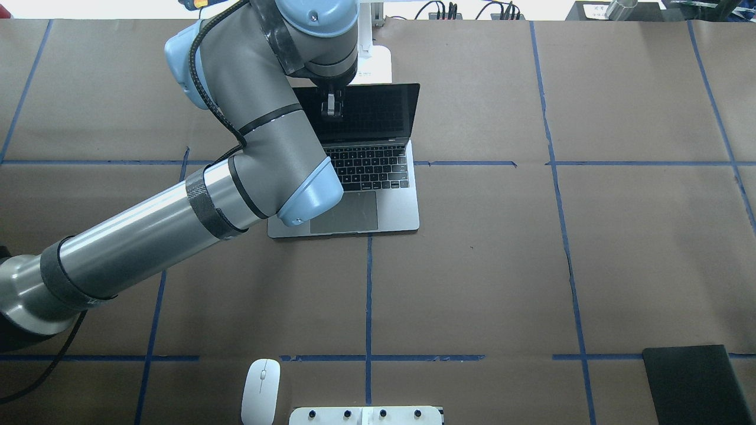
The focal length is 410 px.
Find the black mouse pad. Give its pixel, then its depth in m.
(693, 384), 0.744 m
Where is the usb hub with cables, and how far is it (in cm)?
(452, 7), 113.4 cm
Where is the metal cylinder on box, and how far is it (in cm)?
(617, 10), 107.6 cm
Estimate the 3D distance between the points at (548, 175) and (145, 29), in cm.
102.2
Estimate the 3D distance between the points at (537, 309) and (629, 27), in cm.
76.4
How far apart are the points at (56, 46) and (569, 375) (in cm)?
134.9
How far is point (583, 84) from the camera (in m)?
0.976
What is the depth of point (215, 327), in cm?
77.0
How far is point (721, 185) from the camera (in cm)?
89.1
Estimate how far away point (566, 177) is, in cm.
89.1
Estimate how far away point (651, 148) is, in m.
0.917
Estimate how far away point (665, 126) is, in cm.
93.5
